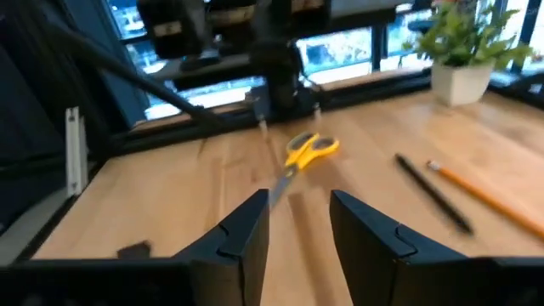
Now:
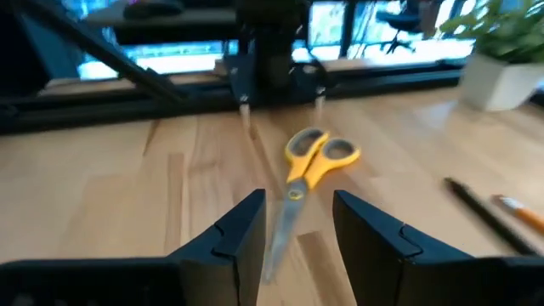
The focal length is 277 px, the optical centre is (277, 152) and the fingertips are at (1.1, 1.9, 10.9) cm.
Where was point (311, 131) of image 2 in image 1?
[307, 134]
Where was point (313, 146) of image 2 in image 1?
[305, 143]
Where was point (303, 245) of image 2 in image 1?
[291, 201]
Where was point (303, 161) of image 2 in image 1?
[297, 153]
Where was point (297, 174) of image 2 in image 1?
[291, 161]
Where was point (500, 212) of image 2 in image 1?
[429, 175]
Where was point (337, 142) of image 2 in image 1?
[323, 139]
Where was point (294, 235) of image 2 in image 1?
[286, 195]
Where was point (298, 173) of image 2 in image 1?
[292, 160]
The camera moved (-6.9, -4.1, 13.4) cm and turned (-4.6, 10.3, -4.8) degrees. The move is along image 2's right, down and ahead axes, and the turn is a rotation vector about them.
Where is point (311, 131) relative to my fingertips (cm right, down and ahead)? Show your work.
Match in image 1: (307, 134)
Lens distortion: small
With the camera's turn undone = (307, 134) rotated by (4.6, -10.3, 4.8) degrees = (259, 112)
Disparity in x = 259 - 311 = -52 px
Pixels from centre = 259 - 277 = -18 px
Depth = (focal length * move right - pixels from centre * move ahead) / disparity = (277 * (-6.9) - (-18) * 13.4) / (-52) = (-1911.3 - (-241.2)) / (-52) = -1670.1 / (-52) = 32.1 cm
Right of the camera = (x - centre x) * depth / focal length = (311 - 277) * 32.1 / 277 = 3.9 cm
Down from the camera = (y - centre y) * depth / focal length = (131 - 152) * 32.1 / 277 = -2.4 cm
Offset = (right, down, depth) - fingertips = (3.9, -2.4, 32.1) - (1.1, 1.9, 10.9) = (2.8, -4.3, 21.2) cm
If I closed now, would that point be between the fingertips? no
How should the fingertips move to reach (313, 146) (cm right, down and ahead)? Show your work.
Match in image 1: (305, 143)
Lens distortion: small
With the camera's turn undone = (305, 143) rotated by (4.6, -10.3, 4.8) degrees = (257, 121)
Disparity in x = 257 - 313 = -56 px
Pixels from centre = 257 - 277 = -20 px
Depth = (focal length * move right - pixels from centre * move ahead) / disparity = (277 * (-6.9) - (-20) * 13.4) / (-56) = (-1911.3 - (-268)) / (-56) = -1643.3 / (-56) = 29.3 cm
Right of the camera = (x - centre x) * depth / focal length = (313 - 277) * 29.3 / 277 = 3.8 cm
Down from the camera = (y - centre y) * depth / focal length = (146 - 152) * 29.3 / 277 = -0.6 cm
Offset = (right, down, depth) - fingertips = (3.8, -0.6, 29.3) - (1.1, 1.9, 10.9) = (2.7, -2.5, 18.4) cm
If I closed now, would that point be between the fingertips? no
